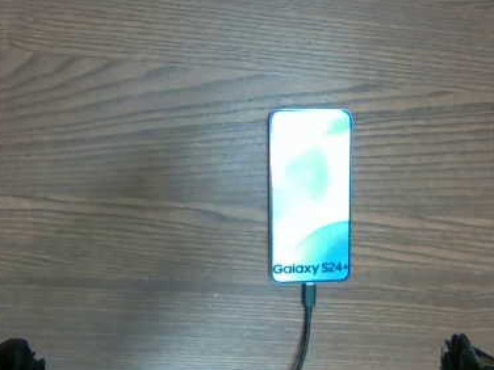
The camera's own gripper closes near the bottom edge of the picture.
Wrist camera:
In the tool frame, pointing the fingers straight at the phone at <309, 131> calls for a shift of 58 millimeters to the right and 31 millimeters down.
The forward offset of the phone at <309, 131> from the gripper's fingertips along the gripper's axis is 307 millimeters.
